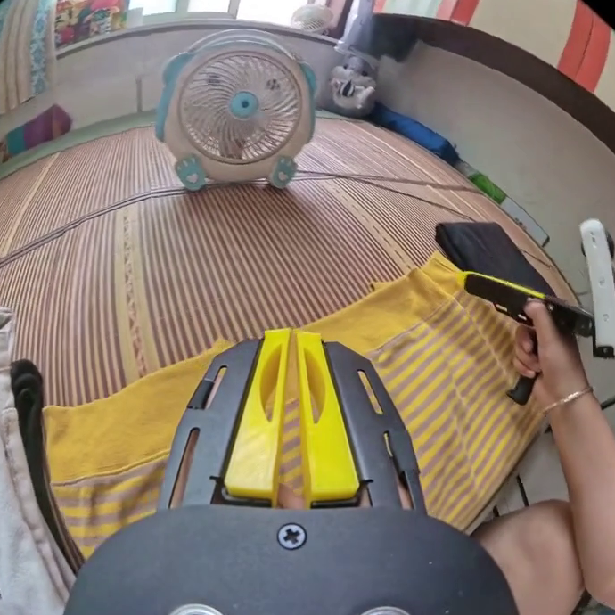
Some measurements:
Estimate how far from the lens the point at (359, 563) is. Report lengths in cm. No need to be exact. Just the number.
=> 3
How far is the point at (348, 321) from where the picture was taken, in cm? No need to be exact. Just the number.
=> 29
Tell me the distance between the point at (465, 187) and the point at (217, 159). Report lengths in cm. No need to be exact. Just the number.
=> 93
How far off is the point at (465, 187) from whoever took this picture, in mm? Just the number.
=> 847
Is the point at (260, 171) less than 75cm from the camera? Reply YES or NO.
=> YES
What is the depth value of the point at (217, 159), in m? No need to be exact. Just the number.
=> 0.38
